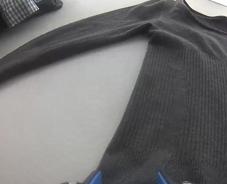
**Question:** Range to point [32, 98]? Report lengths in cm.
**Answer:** 26.2 cm

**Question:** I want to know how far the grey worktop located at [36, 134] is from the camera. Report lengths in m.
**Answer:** 0.223 m

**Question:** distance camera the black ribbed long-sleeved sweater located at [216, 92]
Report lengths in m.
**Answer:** 0.245 m

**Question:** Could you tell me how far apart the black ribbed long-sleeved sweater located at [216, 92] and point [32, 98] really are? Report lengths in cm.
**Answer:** 26.2 cm

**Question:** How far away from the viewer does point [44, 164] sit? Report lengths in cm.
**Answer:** 19.7 cm

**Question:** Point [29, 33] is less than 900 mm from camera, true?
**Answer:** yes

